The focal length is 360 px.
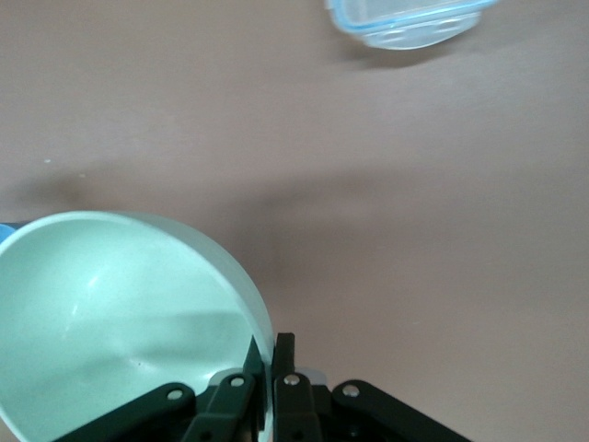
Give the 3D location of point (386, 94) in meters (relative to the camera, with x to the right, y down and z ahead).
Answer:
(0.088, -0.127, 0.352)

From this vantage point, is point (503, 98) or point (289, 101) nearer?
point (503, 98)

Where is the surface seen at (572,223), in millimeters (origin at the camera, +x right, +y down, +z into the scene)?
(262, 1, 335)

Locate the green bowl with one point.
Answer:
(102, 313)

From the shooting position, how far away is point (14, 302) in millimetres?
148

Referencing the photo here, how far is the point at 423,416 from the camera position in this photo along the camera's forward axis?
9.7cm

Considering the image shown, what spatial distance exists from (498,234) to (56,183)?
55.4 cm

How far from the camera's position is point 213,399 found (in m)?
0.11

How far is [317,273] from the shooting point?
1.367 ft

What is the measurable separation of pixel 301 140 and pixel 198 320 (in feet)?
0.83

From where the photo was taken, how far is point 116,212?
135 mm

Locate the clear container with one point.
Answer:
(409, 22)

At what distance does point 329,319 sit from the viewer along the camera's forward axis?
1.397 ft

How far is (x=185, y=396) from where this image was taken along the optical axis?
4.26 inches

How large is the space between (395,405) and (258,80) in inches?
13.93

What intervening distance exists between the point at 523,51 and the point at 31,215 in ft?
2.09

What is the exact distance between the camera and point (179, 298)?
17.9cm

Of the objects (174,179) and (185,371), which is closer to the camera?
(185,371)

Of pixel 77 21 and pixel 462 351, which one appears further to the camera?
pixel 77 21
